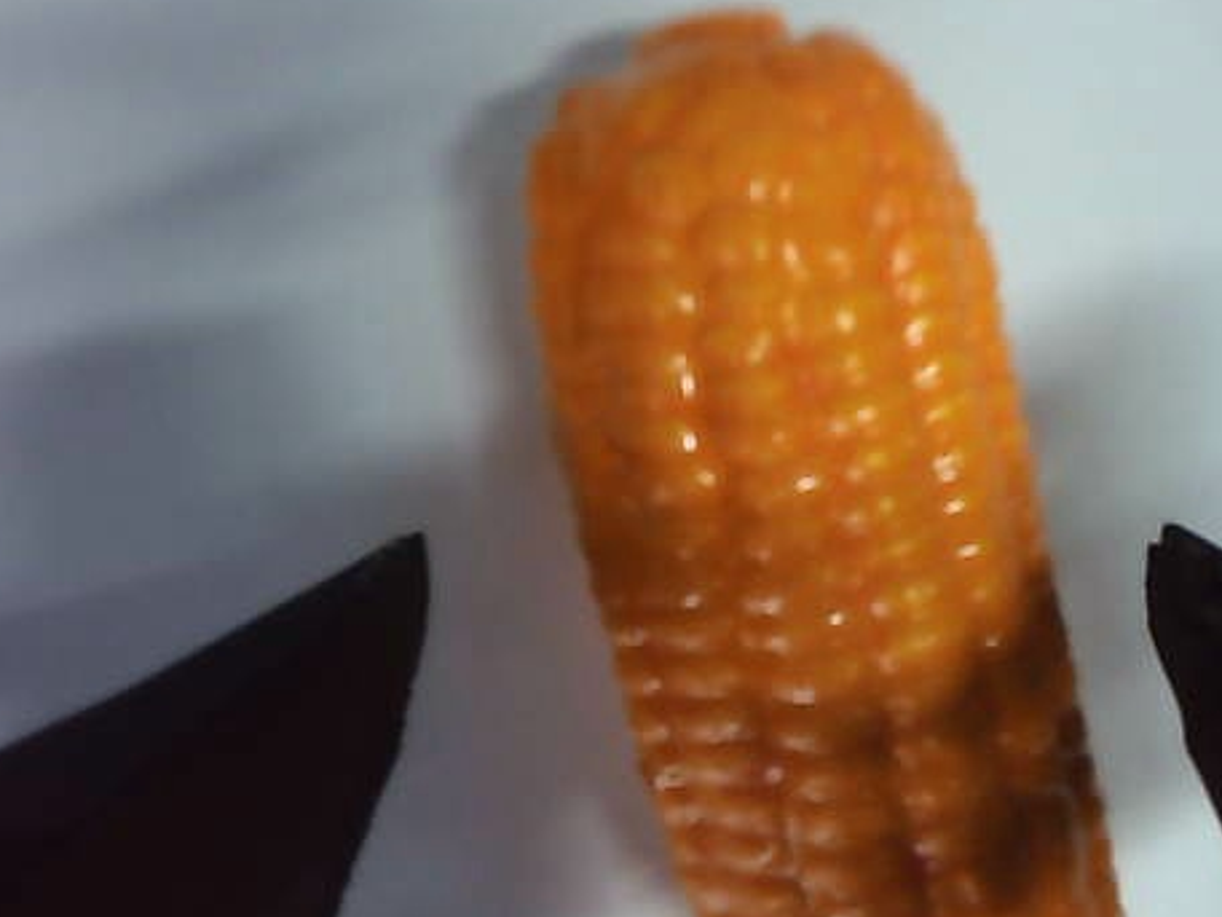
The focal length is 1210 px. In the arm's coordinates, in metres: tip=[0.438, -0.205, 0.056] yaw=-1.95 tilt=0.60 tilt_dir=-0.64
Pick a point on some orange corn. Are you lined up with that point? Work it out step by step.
Orange corn: at (797, 569)
Where the gripper would land, going straight down: (792, 572)
Offset right in the picture ≈ -0.002 m
Offset up in the picture ≈ -0.001 m
Picture right, in the arm's axes = (cos(yaw), sin(yaw)) = (cos(-1.95), sin(-1.95)) = (-0.370, -0.929)
Picture up, in the arm's axes = (-sin(yaw), cos(yaw)) = (0.929, -0.370)
Move = offset right * picture right + offset up * picture up = -0.002 * (-0.370, -0.929) + (-0.001) * (0.929, -0.370) = (0.000, 0.002) m
Goal = tip + move = (0.438, -0.205) + (0.000, 0.002) = (0.438, -0.203) m
Distance to move = sqrt(0.000^2 + 0.002^2) = 0.002 m
Lined up (within 0.02 m)? 0.002 < 0.02, so yes
